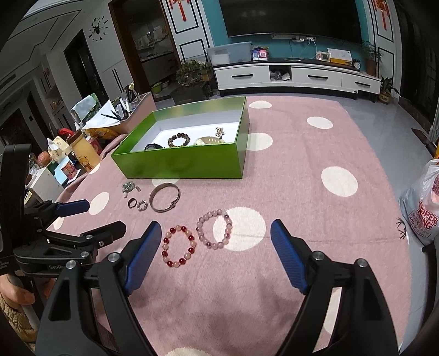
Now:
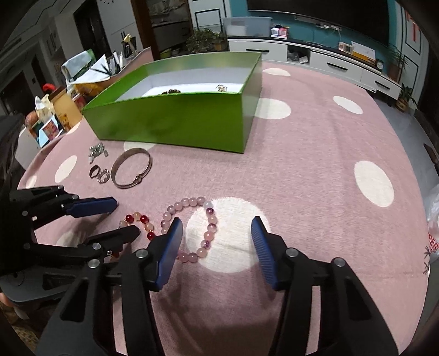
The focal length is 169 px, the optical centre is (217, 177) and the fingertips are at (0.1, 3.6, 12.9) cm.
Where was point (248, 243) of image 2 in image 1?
[253, 231]
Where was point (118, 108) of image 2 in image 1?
[142, 154]
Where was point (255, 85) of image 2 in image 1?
[244, 124]
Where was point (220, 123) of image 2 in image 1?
[224, 161]
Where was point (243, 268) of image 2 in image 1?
[252, 246]
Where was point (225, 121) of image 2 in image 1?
[227, 159]
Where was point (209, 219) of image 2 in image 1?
[227, 221]
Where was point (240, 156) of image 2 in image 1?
[240, 181]
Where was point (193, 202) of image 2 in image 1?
[215, 213]
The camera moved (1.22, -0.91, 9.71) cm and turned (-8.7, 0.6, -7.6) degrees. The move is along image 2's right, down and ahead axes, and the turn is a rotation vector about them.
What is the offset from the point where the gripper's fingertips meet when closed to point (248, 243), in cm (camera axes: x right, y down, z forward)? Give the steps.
In image 1: (253, 231)
Lens distortion: small
Without the rotation = (253, 231) rotated by (8.7, -0.6, 7.6) degrees = (244, 208)
Parallax in y = 208 - 243 = -35 px
Pixels from centre = 208 - 177 = 31 px
Depth = (focal length * move down - pixels from centre * move ahead) / parallax = (169 * (-0.91) - 31 * 9.71) / (-35) = (-153.79 - 301.01) / (-35) = -454.8 / (-35) = 13.0 cm
Right of the camera ≈ 2.6 cm
Down from the camera ≈ 5.4 cm
From the fingertips = (right, down, depth) - fingertips = (2.6, 5.4, 13.0) - (0.1, 3.6, 12.9) = (2.5, 1.8, 0.1) cm
Would the fingertips close on that exact spot? maybe
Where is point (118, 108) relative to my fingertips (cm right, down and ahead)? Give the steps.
In image 1: (142, 154)
Lens distortion: too large to triangulate
Estimated depth ≈ 18.1 cm
Right of the camera ≈ -13.0 cm
Down from the camera ≈ -9.2 cm
From the fingertips = (right, down, depth) - fingertips = (-13.0, -9.2, 18.1) - (0.1, 3.6, 12.9) = (-13.1, -12.8, 5.2) cm
Would the fingertips close on that exact spot? no
